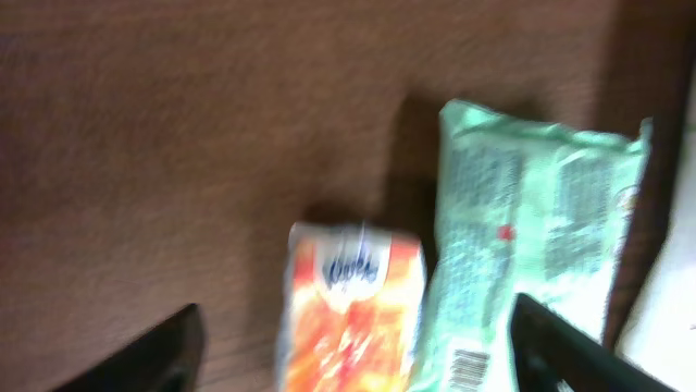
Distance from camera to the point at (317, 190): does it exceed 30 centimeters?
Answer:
no
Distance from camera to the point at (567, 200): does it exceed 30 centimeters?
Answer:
no
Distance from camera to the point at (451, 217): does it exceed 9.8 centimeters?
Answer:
yes
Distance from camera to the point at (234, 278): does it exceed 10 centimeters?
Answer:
yes
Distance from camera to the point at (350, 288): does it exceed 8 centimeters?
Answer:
yes
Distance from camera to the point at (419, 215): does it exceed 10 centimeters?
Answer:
yes
